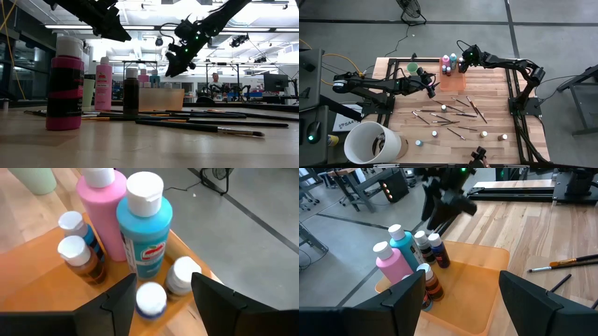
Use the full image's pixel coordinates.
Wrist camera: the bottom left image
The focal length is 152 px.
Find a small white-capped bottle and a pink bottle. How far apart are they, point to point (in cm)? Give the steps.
Small white-capped bottle: pixel (150, 300), depth ≈ 13.1 cm
Pink bottle: pixel (105, 210), depth ≈ 14.3 cm
Gap in the image plane ≈ 9.2 cm
Depth gap = 14.3 - 13.1 = 1.2 cm
Straight-line distance = √(gap in the image plane² + depth gap²) = √(9.2² + 1.2²) = 9.3 cm
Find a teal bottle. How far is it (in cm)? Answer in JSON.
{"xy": [145, 228], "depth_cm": 12.3}
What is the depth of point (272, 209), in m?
1.529
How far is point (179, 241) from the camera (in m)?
0.206
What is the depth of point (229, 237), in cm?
133.7
